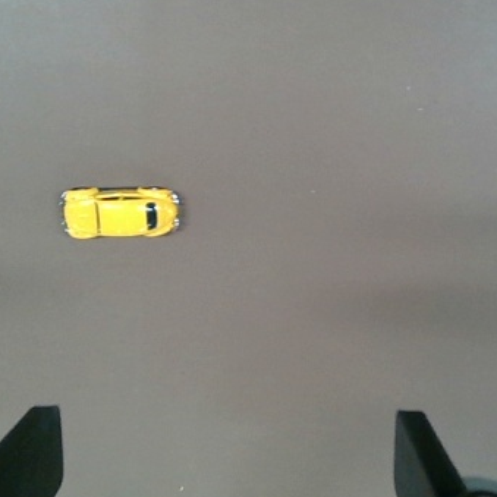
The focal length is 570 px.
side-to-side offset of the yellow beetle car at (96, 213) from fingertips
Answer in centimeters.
14.7 centimeters to the left.
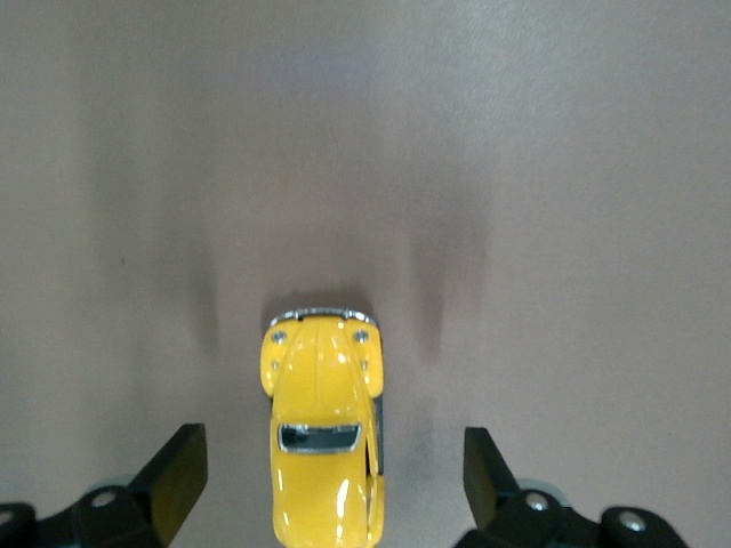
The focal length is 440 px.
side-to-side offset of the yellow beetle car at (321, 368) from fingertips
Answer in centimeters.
0.5 centimeters to the left.
